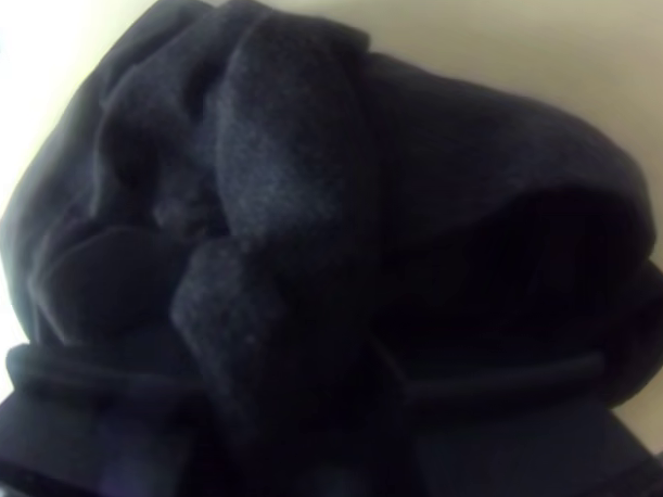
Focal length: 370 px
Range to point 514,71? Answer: Depth: 93 mm.
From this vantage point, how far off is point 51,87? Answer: Estimated at 167 mm.
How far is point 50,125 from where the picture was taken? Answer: The camera is 159 mm from point 50,125.
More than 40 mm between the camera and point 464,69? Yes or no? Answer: yes
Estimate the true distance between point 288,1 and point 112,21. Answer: They're about 120 mm apart.
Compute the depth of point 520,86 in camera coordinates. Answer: Looks like 93 mm.
